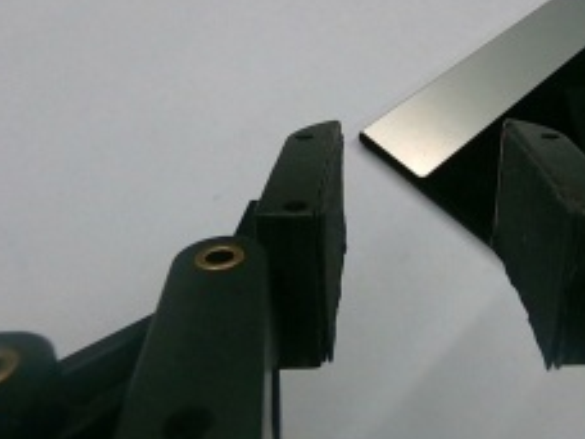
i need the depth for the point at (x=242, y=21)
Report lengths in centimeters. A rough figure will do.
23 cm.

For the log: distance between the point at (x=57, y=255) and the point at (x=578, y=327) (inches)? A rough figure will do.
6 in.

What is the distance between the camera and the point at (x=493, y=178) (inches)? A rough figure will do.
7 in.

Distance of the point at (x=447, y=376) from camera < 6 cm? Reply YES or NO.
NO.

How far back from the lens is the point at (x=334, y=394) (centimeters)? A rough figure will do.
15 cm.

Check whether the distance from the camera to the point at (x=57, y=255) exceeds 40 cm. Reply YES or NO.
NO.

